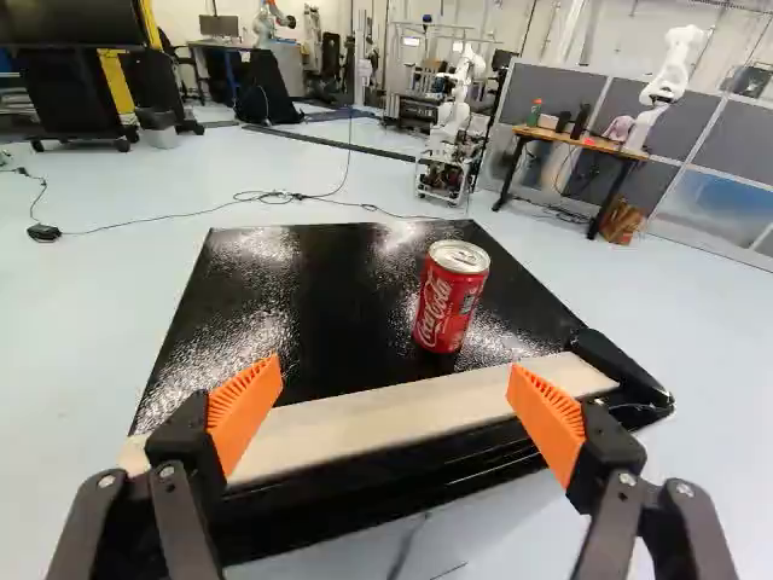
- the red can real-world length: 11.4 centimeters
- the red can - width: 5.2 centimeters
